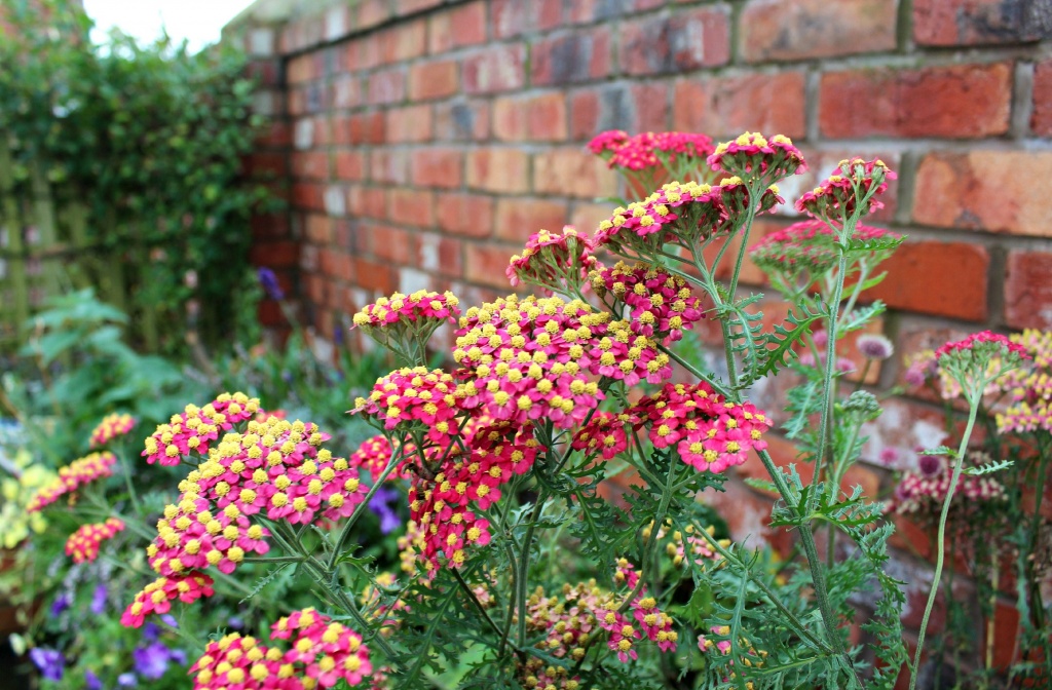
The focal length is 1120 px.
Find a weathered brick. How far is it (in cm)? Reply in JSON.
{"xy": [917, 102], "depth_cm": 110.6}
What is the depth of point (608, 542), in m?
0.743
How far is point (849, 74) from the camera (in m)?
1.171
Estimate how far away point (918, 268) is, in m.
1.133
